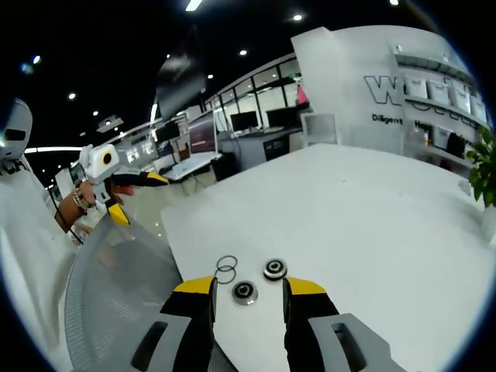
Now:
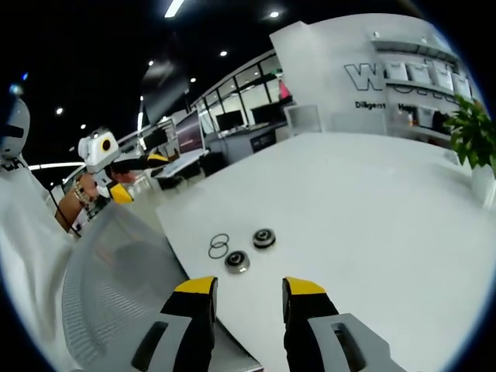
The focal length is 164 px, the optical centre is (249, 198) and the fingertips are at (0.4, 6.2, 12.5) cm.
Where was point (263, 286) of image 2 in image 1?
[270, 322]
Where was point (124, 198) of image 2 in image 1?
[121, 220]
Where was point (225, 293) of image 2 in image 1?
[231, 323]
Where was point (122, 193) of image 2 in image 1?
[120, 215]
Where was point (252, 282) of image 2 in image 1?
[259, 316]
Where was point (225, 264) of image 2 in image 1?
[233, 294]
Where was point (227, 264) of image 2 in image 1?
[234, 295]
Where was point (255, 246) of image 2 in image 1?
[265, 277]
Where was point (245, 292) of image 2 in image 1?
[251, 325]
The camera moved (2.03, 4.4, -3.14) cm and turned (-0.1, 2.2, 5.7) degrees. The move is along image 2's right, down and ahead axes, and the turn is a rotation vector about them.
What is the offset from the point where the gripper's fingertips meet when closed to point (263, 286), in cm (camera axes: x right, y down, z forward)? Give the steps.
In image 1: (270, 322)
Lens distortion: too large to triangulate
Estimated depth ≈ 22.4 cm
Right of the camera ≈ 2.0 cm
Down from the camera ≈ 13.4 cm
From the fingertips = (right, down, depth) − fingertips = (2.0, 13.4, 22.4) − (0.4, 6.2, 12.5) = (1.6, 7.2, 9.9) cm
Would closing now pinch that exact spot? no
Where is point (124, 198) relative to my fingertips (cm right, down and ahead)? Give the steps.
In image 1: (121, 220)
Lens distortion: too large to triangulate
Estimated depth ≈ 19.7 cm
Right of the camera ≈ -19.2 cm
Down from the camera ≈ -0.1 cm
From the fingertips = (right, down, depth) − fingertips = (-19.2, -0.1, 19.7) − (0.4, 6.2, 12.5) = (-19.6, -6.3, 7.2) cm
Would closing now pinch that exact spot? no
